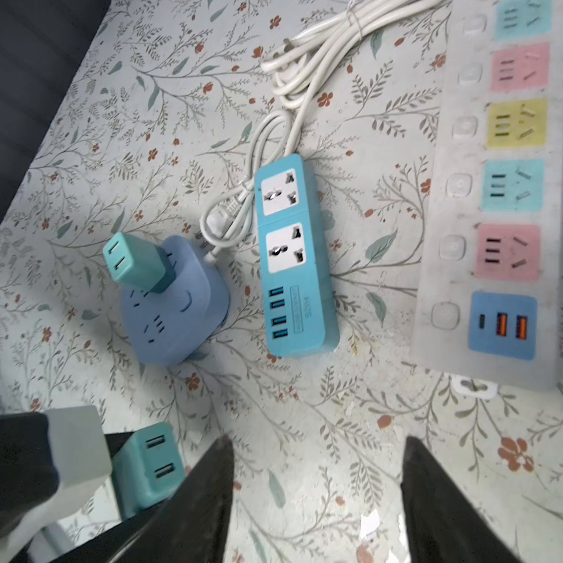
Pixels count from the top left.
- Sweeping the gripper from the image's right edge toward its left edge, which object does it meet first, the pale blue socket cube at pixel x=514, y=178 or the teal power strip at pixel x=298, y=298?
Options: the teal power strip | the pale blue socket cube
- the pale blue socket cube
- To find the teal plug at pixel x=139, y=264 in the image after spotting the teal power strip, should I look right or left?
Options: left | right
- left
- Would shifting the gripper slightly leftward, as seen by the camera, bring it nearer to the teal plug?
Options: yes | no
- yes
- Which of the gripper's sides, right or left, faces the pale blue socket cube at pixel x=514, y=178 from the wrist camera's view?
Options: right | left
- right
